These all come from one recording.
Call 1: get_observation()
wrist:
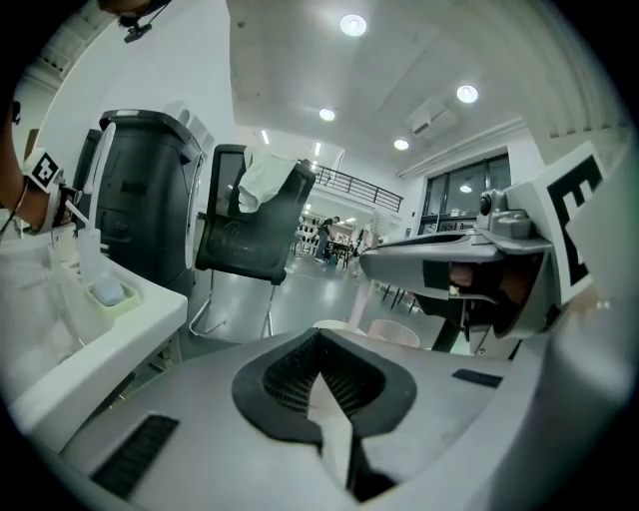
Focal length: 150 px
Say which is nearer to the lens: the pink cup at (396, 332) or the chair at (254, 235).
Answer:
pink cup
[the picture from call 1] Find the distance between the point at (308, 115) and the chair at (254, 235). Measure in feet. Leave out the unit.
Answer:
20.1
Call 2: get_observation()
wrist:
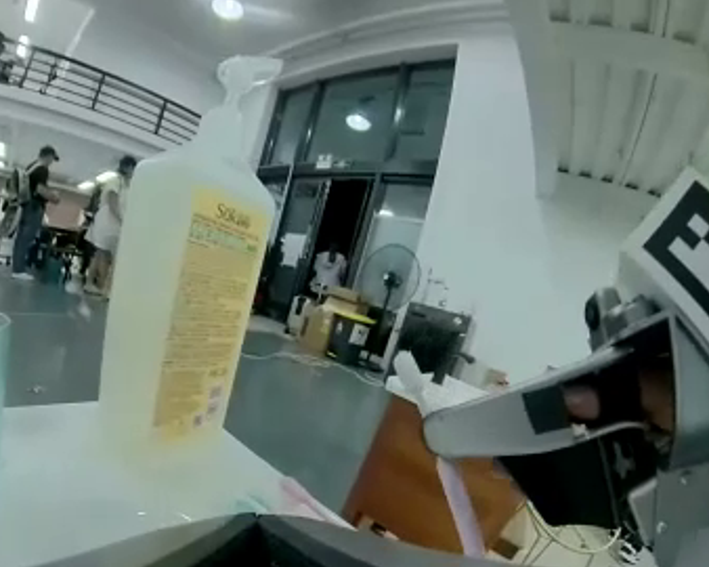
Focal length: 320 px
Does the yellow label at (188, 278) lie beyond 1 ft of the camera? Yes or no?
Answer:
No
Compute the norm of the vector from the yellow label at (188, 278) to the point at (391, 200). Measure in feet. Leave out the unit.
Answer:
15.4
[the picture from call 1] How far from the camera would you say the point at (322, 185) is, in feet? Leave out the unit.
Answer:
18.5
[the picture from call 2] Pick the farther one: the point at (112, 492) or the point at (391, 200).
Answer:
point at (391, 200)
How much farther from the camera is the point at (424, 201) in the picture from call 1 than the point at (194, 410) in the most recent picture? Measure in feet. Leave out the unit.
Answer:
16.2
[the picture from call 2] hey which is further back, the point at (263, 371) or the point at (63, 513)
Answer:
point at (263, 371)
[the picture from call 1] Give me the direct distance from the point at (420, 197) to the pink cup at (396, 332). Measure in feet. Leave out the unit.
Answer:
22.1
